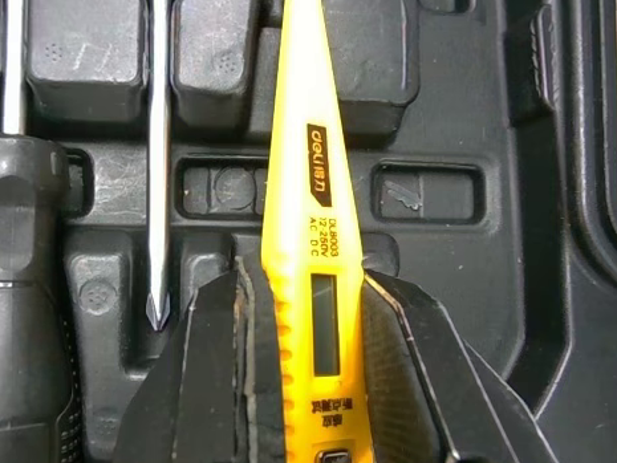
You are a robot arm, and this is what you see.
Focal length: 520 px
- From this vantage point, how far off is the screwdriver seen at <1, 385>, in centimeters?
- The camera is 8.4 centimeters from the screwdriver seen at <1, 385>.
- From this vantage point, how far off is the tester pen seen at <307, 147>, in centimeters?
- The camera is 9.7 centimeters from the tester pen seen at <307, 147>.
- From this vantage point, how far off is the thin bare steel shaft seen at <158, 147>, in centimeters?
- The camera is 10.5 centimeters from the thin bare steel shaft seen at <158, 147>.
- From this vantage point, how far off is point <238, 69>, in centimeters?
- The camera is 10.2 centimeters from point <238, 69>.
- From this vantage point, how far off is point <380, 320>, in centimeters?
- The camera is 8.2 centimeters from point <380, 320>.
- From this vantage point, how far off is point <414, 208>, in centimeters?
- The camera is 12.5 centimeters from point <414, 208>.
